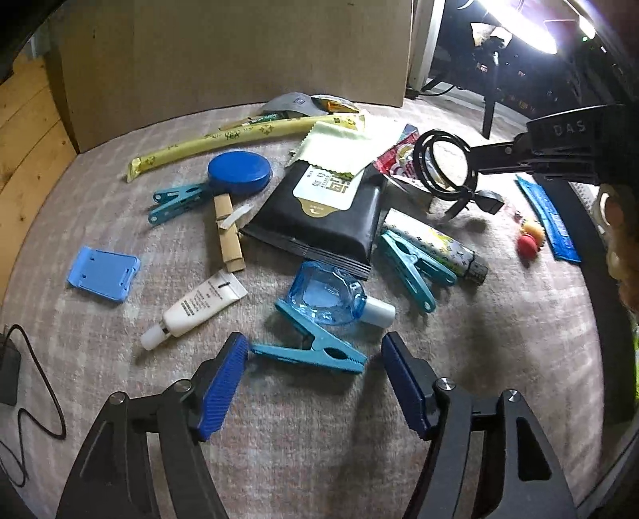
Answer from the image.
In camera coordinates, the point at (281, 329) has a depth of five inches.
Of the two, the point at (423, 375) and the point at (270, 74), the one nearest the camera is the point at (423, 375).
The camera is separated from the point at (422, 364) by three inches.
